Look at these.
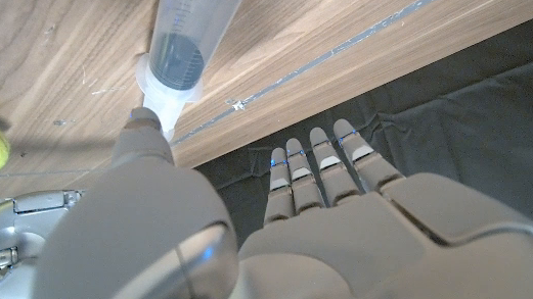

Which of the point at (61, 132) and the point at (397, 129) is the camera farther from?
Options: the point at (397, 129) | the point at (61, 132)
the point at (397, 129)
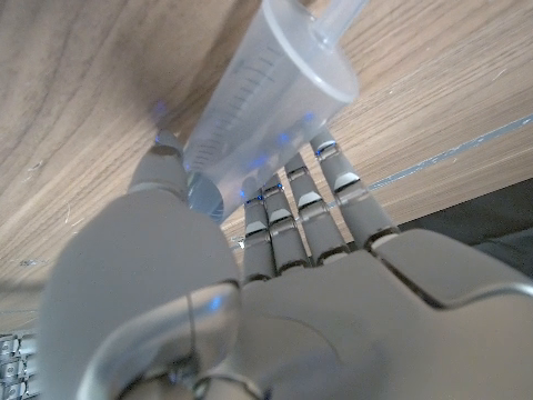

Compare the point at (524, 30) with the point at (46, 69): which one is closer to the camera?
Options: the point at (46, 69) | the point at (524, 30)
the point at (46, 69)
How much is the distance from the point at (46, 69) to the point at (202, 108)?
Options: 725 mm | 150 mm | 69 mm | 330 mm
69 mm
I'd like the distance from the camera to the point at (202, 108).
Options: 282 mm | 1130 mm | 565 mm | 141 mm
141 mm
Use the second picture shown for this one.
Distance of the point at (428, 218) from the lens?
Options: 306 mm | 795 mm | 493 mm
493 mm
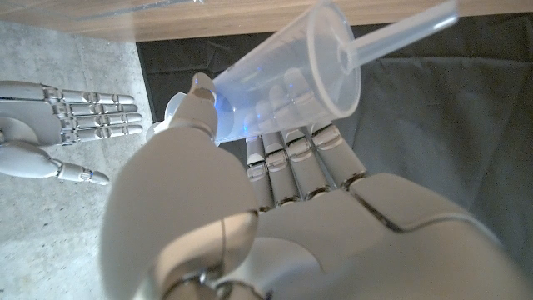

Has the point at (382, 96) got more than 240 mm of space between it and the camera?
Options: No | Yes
Yes
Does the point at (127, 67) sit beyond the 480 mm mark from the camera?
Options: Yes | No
Yes
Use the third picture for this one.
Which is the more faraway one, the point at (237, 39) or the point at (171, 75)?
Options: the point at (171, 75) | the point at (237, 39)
the point at (171, 75)
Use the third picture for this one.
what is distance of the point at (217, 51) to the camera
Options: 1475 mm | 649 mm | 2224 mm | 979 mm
649 mm
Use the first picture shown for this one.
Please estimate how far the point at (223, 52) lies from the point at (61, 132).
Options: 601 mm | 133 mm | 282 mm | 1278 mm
282 mm
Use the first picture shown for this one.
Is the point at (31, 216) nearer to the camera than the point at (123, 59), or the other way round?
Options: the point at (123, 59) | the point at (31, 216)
the point at (123, 59)
